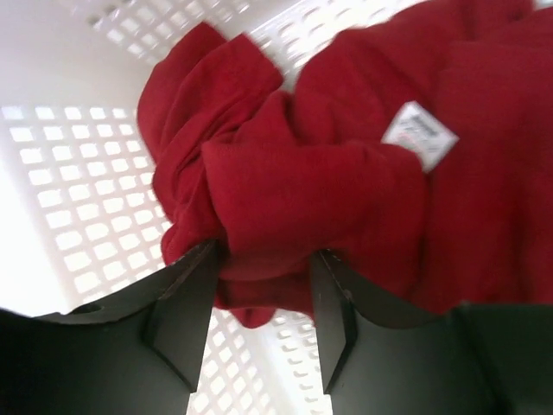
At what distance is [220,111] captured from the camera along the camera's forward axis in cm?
16.7

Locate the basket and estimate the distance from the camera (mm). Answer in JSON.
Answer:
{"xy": [69, 173], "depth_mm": 181}

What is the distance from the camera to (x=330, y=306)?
0.319 feet

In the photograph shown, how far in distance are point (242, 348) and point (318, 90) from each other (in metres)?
0.168

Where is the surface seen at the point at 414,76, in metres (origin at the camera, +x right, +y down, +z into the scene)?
(0.062, -0.061, 0.152)

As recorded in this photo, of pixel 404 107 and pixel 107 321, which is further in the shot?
pixel 404 107

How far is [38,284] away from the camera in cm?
15.4

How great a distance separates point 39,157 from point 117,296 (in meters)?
0.126

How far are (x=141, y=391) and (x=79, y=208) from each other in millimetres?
138

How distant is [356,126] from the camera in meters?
0.156

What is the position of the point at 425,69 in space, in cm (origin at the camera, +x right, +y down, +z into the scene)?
(6.7, -6.4, 15.1)

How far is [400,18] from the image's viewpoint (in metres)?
0.161

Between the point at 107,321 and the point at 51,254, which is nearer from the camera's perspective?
the point at 107,321

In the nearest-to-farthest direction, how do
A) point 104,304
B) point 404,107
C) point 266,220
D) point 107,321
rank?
point 107,321 < point 104,304 < point 266,220 < point 404,107

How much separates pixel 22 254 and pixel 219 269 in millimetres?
92

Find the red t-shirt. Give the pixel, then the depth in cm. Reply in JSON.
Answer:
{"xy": [346, 173], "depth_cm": 13.0}

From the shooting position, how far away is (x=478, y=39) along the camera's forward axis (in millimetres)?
153

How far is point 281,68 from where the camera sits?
205 mm

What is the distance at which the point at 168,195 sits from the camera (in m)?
0.170
